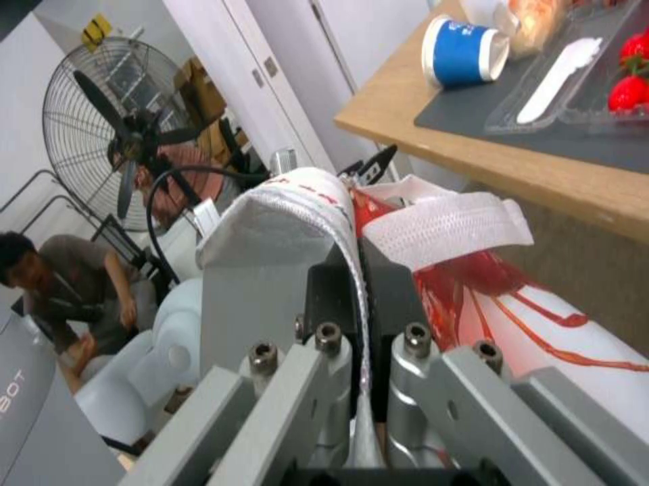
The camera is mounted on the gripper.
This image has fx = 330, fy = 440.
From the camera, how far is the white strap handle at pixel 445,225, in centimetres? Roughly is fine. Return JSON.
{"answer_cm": 17}
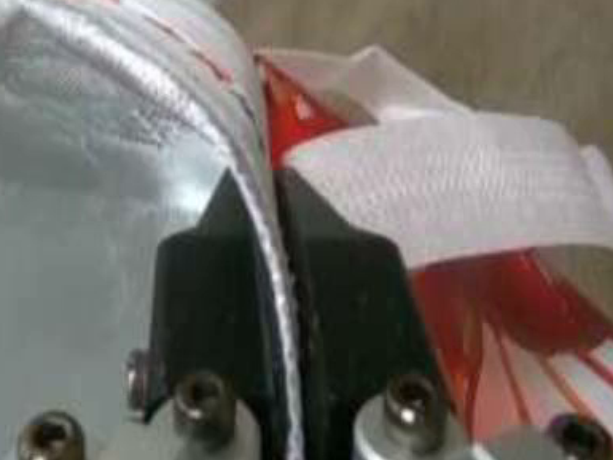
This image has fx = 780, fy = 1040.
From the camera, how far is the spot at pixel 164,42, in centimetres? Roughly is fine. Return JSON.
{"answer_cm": 14}
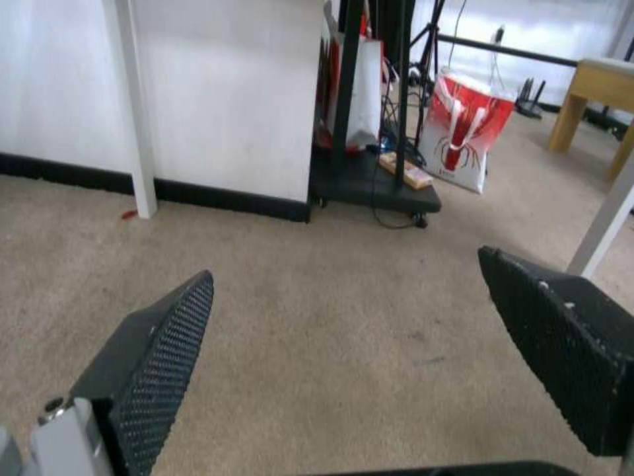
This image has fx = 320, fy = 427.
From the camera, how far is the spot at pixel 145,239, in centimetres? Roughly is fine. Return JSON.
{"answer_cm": 79}
